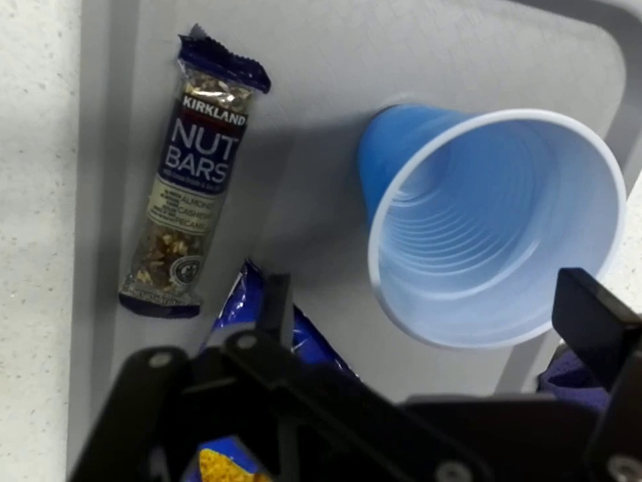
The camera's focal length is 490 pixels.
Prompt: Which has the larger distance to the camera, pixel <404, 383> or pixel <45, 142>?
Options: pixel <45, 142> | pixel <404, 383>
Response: pixel <404, 383>

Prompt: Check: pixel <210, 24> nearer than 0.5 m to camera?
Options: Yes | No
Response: Yes

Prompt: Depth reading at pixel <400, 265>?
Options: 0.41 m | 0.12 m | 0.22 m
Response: 0.22 m

